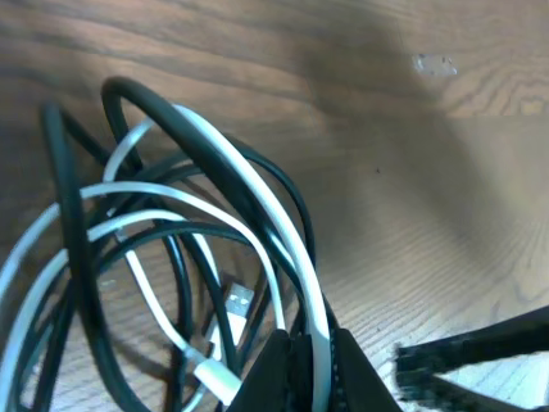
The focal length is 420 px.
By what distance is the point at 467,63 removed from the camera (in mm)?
393

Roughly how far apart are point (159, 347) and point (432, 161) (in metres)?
0.254

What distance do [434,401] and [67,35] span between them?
0.186 meters

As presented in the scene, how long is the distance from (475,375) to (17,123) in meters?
0.369

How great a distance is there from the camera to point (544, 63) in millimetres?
598

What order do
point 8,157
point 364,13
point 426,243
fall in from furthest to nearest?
1. point 426,243
2. point 364,13
3. point 8,157

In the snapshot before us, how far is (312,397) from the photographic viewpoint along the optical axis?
0.240 ft

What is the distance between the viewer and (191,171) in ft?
0.567

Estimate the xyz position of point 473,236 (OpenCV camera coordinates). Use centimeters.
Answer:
(18.2, 2.8, 36.6)

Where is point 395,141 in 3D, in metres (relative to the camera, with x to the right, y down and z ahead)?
(0.087, -0.046, 0.291)

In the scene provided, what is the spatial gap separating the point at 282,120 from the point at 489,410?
159mm

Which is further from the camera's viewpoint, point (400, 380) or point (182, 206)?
point (182, 206)

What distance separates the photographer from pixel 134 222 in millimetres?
161

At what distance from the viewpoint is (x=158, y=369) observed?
0.164m

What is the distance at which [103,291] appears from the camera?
155mm

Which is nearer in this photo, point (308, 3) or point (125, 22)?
point (125, 22)

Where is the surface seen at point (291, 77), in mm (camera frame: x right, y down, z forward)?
(10, -70, 227)

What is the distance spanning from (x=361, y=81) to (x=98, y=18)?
0.165 metres

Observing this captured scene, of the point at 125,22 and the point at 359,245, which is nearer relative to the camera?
the point at 125,22

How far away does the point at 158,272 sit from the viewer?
168mm

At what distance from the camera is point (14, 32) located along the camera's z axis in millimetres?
142

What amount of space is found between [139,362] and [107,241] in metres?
0.047

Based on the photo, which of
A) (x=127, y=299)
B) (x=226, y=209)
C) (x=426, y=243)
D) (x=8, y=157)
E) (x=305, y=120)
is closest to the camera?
(x=8, y=157)
